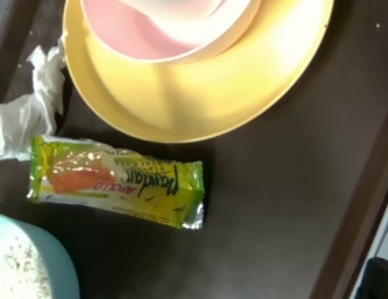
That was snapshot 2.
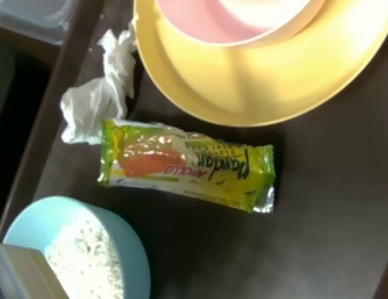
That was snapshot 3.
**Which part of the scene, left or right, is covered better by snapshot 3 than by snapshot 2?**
left

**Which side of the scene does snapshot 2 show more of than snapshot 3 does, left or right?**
right

